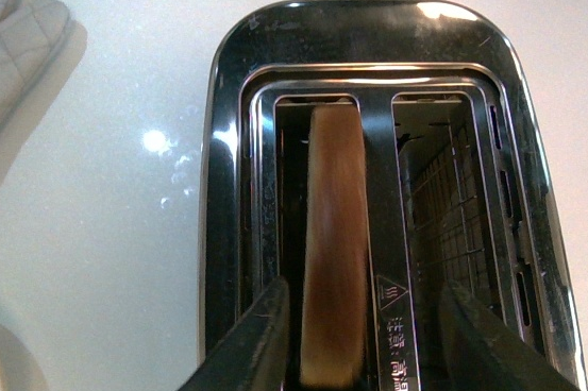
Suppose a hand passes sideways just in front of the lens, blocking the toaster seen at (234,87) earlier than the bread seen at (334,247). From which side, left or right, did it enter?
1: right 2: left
2
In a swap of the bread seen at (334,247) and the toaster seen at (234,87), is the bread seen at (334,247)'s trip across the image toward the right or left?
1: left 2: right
1
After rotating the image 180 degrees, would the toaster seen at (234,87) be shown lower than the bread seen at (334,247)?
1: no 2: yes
2
